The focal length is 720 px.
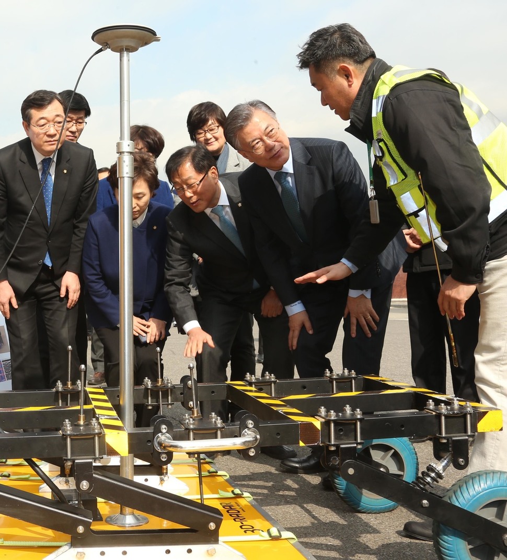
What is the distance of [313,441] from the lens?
7.81ft

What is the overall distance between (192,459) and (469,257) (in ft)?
5.75

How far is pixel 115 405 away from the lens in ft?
10.8

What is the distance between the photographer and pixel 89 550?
7.62 ft

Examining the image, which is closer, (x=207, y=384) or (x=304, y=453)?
(x=207, y=384)

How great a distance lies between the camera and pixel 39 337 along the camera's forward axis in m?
4.61

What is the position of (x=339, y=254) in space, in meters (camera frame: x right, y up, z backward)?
(0.46, 0.14, -3.87)

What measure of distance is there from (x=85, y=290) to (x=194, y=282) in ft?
3.15

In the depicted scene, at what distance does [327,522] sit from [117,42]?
2171mm

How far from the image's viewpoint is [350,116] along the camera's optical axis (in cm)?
294

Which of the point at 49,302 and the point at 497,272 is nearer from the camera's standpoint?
the point at 497,272

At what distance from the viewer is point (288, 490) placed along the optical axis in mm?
3678

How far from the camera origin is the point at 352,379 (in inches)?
132

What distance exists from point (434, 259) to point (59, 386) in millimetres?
2047

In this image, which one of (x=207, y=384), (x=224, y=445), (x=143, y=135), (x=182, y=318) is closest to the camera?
(x=224, y=445)

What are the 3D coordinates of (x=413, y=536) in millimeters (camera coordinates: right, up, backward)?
(657, -1053, -2975)

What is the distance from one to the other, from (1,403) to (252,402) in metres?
1.08

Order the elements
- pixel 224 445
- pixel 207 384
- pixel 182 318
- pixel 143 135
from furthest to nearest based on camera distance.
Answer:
pixel 143 135, pixel 182 318, pixel 207 384, pixel 224 445

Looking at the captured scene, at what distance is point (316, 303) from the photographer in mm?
3971

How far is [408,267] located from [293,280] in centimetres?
65

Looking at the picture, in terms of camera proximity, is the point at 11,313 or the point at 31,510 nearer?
the point at 31,510

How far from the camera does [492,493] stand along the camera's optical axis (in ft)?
7.79

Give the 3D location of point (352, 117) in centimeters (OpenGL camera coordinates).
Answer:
(40, 66, -292)
